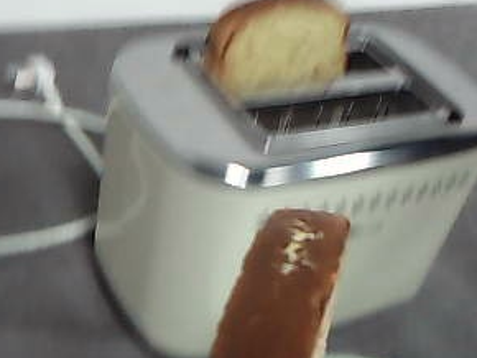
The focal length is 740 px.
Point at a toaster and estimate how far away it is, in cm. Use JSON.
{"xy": [385, 146], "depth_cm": 43.9}
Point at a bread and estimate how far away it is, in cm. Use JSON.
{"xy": [283, 41], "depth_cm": 47.4}
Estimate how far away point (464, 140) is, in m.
0.470
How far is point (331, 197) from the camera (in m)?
0.434
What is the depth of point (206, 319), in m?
0.478
